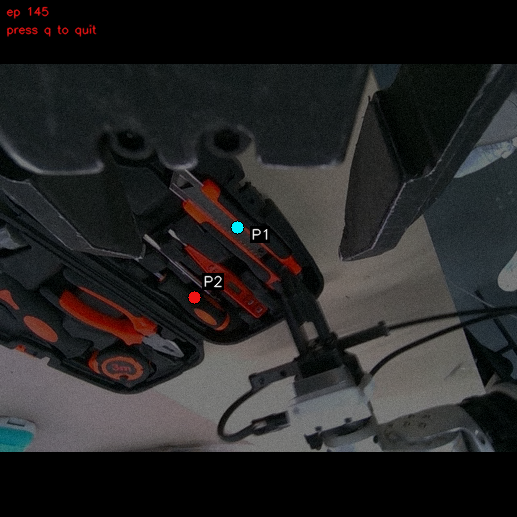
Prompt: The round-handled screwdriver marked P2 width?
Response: Approximately 2.2 centimetres.

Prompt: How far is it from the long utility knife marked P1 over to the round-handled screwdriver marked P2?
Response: Approximately 8.6 centimetres.

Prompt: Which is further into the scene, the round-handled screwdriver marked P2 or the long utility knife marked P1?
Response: The round-handled screwdriver.

